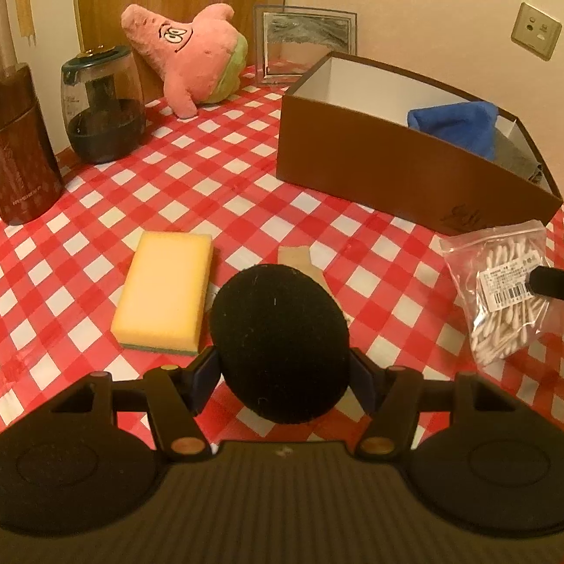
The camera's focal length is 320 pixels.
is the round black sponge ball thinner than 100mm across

yes

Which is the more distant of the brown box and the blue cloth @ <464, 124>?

the blue cloth

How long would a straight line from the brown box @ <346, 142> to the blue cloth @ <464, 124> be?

around 238mm

